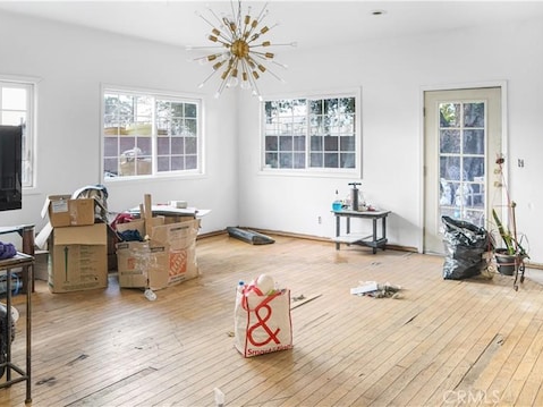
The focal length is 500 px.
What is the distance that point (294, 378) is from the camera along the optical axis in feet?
9.36

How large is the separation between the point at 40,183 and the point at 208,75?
3.09 metres

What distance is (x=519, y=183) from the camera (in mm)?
5556

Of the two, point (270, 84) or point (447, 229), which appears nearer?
point (447, 229)

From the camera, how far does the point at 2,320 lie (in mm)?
2777

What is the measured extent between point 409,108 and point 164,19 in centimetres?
316

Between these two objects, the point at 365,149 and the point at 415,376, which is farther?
the point at 365,149

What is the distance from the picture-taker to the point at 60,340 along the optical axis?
11.4 ft

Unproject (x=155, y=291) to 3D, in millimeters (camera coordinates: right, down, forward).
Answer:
(-1076, 824, 4651)

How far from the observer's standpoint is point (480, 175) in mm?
5846

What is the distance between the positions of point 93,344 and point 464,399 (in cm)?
237

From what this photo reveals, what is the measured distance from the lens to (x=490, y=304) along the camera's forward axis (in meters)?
4.21

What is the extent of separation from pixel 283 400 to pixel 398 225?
14.1ft

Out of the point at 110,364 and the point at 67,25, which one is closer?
the point at 110,364

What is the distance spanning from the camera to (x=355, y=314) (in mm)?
3981

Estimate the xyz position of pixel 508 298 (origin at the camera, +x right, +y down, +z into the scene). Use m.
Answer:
(2.12, 0.85, 4.37)

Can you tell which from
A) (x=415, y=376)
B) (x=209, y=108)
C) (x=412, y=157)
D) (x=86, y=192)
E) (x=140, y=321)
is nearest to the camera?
(x=415, y=376)

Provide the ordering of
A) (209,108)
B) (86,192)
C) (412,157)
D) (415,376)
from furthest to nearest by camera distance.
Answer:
(209,108), (412,157), (86,192), (415,376)

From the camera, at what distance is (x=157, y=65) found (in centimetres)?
678

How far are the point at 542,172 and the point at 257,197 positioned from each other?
13.4 ft

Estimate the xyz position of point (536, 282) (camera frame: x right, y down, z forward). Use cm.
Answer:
(264, 79, 487)

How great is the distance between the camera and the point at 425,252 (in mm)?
6313

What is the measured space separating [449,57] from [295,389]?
4732mm
